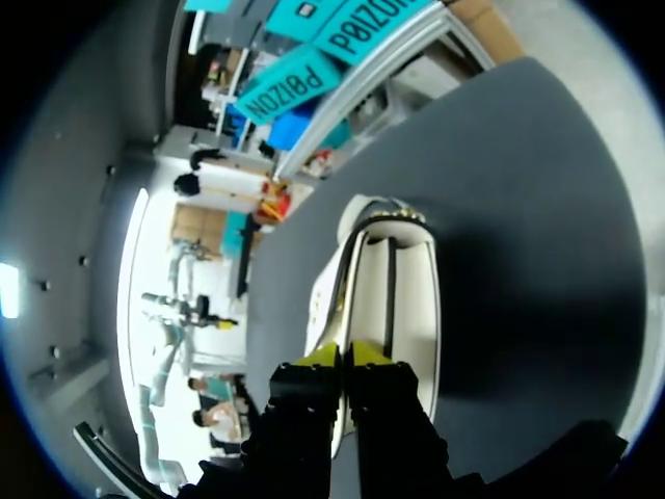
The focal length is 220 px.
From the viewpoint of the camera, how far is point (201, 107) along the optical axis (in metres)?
2.491

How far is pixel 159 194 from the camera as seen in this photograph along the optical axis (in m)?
2.602

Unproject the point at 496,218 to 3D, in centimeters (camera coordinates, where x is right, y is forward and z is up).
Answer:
(12.4, 14.7, 3.3)

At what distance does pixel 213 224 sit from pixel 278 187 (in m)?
1.280

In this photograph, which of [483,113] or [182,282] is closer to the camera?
[483,113]

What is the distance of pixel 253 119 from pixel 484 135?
0.766 m

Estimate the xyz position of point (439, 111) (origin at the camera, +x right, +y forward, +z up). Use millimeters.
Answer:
(115, 205, 178)

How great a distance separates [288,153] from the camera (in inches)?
34.28

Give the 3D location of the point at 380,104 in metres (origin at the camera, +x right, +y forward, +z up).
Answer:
(0.187, 0.900, 0.773)

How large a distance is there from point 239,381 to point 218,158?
3.317 metres

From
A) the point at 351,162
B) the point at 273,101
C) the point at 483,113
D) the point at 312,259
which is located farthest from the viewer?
the point at 273,101

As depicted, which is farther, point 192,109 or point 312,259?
point 192,109

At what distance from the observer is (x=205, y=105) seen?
2470 mm

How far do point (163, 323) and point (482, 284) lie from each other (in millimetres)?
869

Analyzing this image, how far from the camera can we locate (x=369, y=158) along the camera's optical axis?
316 millimetres

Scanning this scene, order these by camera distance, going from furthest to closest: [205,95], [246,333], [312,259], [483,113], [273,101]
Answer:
[205,95]
[246,333]
[273,101]
[312,259]
[483,113]

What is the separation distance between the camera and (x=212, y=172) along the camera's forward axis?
3.036 metres

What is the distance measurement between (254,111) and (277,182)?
10.512ft

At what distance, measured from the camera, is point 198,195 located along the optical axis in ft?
9.592

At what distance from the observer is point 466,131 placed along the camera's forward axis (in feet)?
0.570

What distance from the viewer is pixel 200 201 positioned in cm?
300.6

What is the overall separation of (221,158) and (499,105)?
151.30 inches

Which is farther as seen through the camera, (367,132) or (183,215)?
(183,215)
